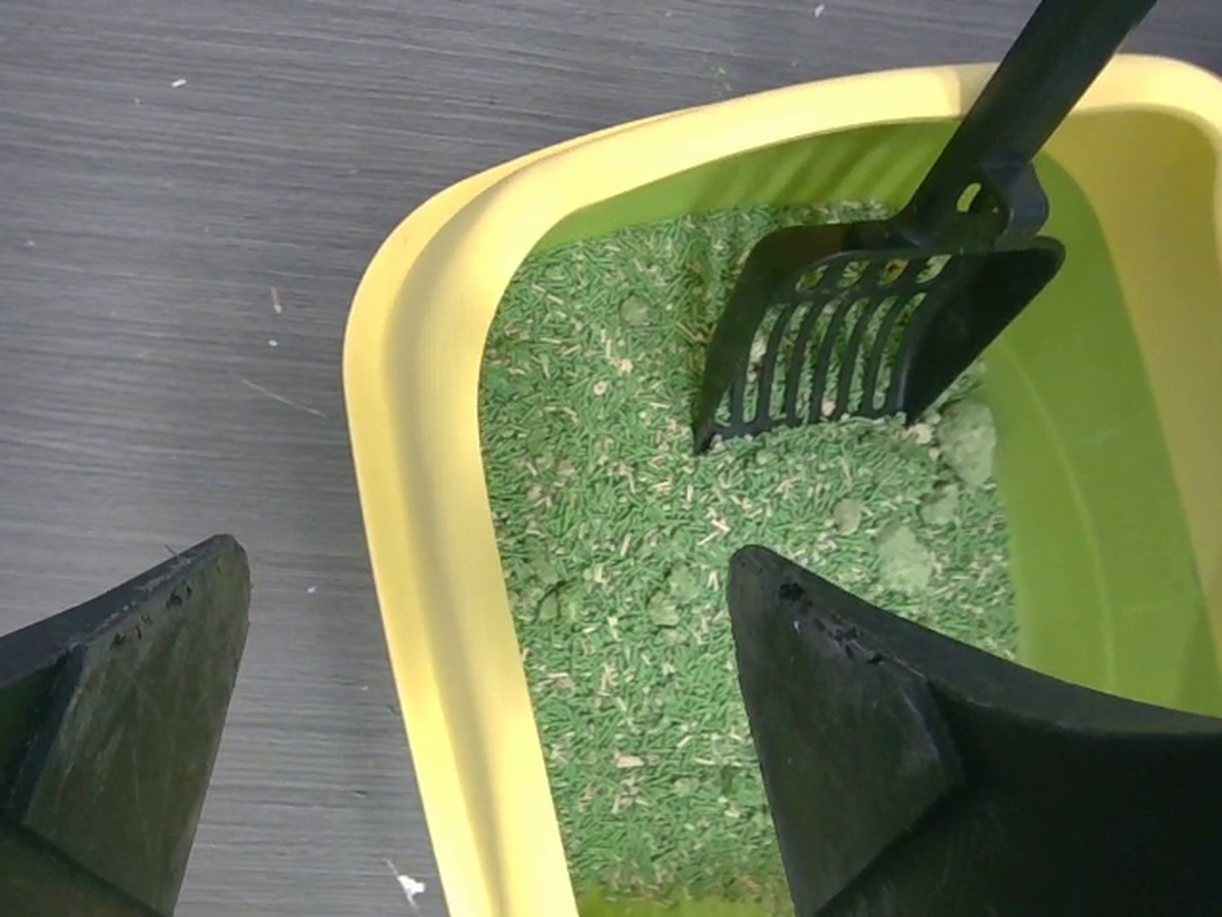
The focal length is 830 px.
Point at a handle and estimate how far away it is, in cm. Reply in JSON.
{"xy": [1075, 56], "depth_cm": 19.0}
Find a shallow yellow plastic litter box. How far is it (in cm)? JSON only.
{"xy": [1144, 383], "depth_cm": 26.9}
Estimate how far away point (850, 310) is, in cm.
31.5
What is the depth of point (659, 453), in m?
0.331
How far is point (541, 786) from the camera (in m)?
0.201
